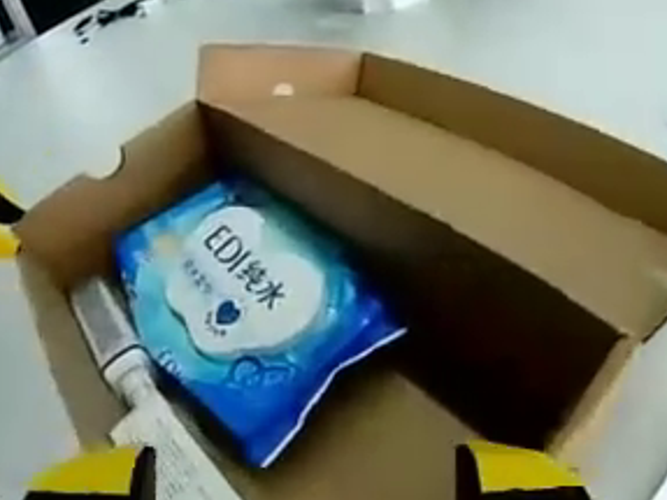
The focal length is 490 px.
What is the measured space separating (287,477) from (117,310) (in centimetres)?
14.4

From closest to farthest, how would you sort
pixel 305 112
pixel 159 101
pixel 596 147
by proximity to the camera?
pixel 596 147
pixel 305 112
pixel 159 101

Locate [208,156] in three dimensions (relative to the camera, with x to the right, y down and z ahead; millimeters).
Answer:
(-87, -65, 330)

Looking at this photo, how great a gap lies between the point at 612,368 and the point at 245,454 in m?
0.151

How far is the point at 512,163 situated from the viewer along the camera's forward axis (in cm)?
30.1

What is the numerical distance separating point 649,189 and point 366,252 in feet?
0.571

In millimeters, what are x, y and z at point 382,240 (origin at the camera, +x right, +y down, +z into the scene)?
(22, -4, 221)

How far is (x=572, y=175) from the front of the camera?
281 mm

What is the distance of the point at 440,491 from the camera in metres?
0.191

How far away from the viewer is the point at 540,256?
171mm

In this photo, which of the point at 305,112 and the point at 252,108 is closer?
the point at 252,108

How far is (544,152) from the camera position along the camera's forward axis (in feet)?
0.957

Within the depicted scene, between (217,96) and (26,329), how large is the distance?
0.229m

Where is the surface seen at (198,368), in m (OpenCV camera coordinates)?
(-0.067, 0.060, 0.234)

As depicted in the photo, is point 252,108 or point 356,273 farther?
point 252,108

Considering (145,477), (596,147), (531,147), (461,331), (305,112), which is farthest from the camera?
(305,112)

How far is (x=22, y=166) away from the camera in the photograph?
0.535 m

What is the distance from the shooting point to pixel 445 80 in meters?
0.337

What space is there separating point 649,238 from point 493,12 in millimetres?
426

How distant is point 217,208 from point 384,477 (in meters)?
0.192

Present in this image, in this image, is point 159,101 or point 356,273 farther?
point 159,101

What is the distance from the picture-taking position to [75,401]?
17.4 cm

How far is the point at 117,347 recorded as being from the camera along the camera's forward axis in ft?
0.817
